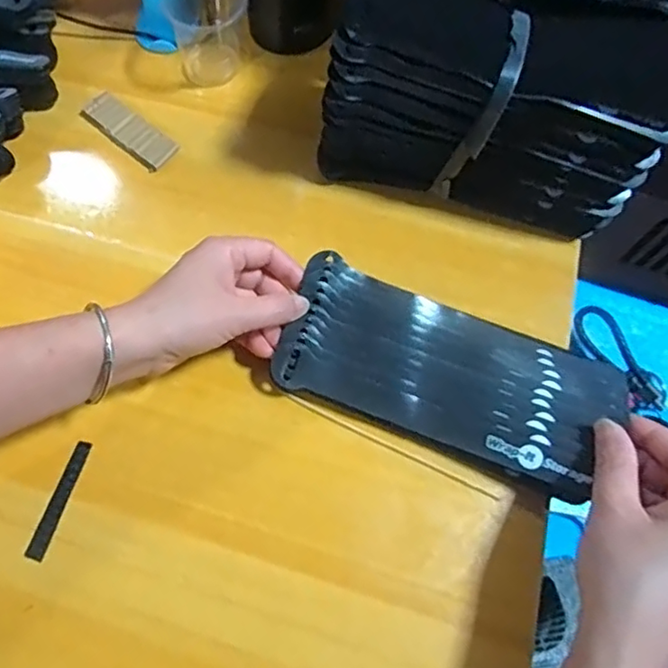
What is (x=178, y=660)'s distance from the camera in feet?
1.057

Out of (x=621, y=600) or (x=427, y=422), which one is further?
(x=427, y=422)

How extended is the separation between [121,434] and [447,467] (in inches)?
8.01

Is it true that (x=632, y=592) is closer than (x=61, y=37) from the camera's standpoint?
Yes

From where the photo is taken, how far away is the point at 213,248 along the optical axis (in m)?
0.352

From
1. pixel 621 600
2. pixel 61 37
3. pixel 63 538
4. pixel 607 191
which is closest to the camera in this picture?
pixel 621 600

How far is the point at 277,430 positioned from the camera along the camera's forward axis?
0.376 meters

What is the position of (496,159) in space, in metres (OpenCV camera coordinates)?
(0.106, -0.118, 0.412)

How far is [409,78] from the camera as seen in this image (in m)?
0.371

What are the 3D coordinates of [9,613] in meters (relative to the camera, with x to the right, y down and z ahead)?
(-0.184, 0.159, 0.321)

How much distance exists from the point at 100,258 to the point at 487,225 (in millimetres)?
285

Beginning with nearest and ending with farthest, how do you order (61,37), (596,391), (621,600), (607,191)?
1. (621,600)
2. (596,391)
3. (607,191)
4. (61,37)

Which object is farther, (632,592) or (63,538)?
(63,538)

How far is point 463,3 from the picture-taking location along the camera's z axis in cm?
40.2

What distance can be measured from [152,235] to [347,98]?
0.169 meters

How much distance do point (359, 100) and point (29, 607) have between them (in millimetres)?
368

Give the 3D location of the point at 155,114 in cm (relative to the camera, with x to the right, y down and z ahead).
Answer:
(-14.7, -18.1, 46.7)

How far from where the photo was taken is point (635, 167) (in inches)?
15.76

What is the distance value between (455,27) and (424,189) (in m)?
0.108

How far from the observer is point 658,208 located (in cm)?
87.4

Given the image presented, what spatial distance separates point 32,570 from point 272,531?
0.142 m

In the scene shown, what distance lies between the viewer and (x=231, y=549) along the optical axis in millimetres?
347

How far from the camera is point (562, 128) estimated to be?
38.9 cm
